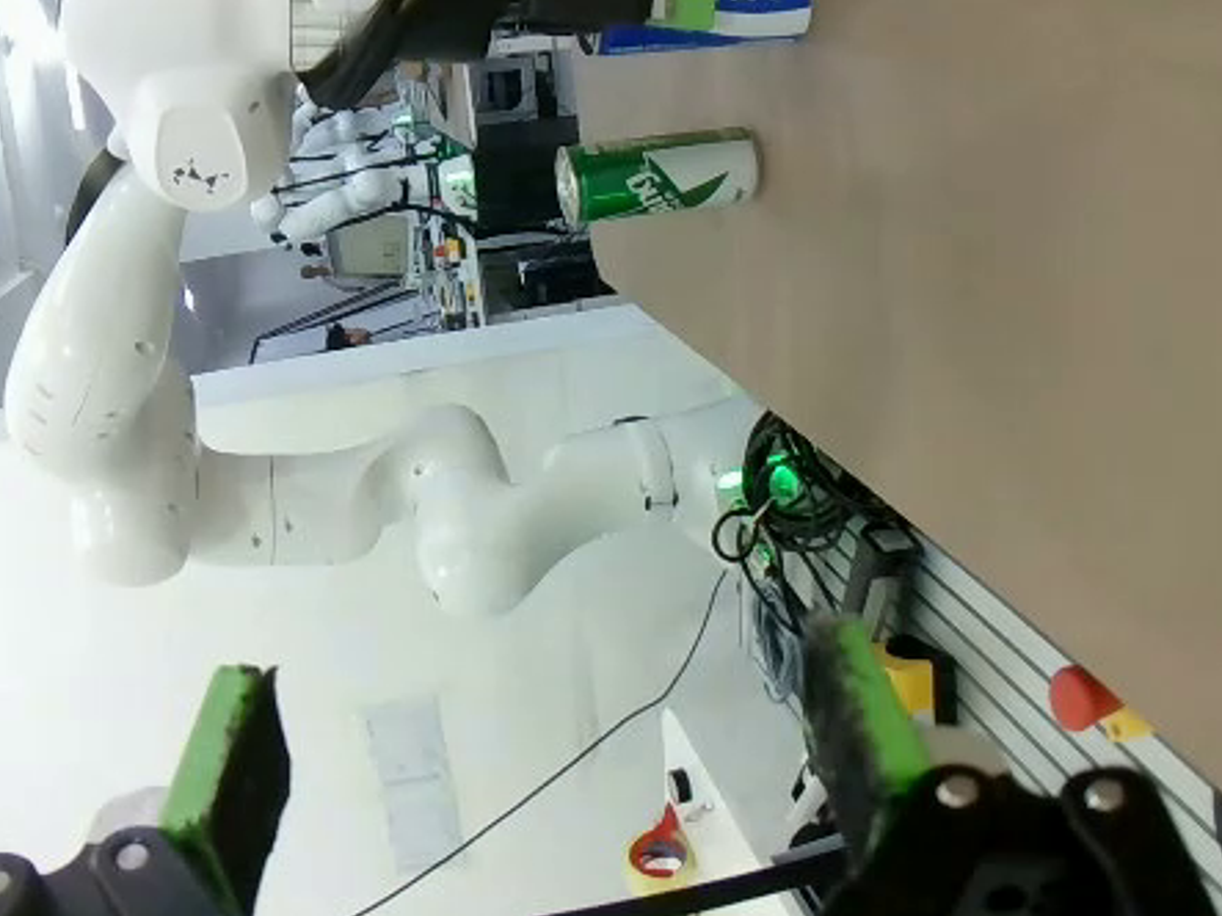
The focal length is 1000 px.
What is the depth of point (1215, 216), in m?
0.29
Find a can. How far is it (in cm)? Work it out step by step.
Location: (685, 172)
Edge pixels: (559, 187), (756, 161)
Size in pixels = √((756 − 559)² + (187 − 161)²) = 199 px
Physical size ≈ 13.5 cm
Distance from the camera = focal length × physical size / size in pixels = 1000 × 13.5 / 199 = 67.8 cm
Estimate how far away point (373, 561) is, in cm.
204.0
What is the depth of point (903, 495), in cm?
54.9
